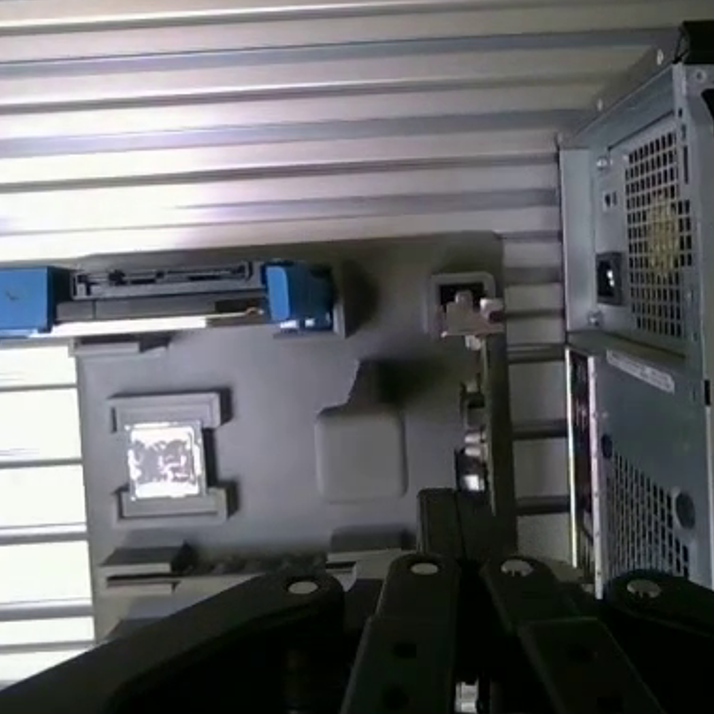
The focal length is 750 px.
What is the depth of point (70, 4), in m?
0.376
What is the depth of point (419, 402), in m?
0.371
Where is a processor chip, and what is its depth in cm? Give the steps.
Pixel: (164, 453)
Edge pixels: (166, 422), (166, 498)
Size in pixels = 498 - 422 = 76 px
True size ≈ 3.7 cm
Depth = focal length × true size / size in pixels = 750 × 3.7 / 76 = 36.5 cm
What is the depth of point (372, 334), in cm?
37.1
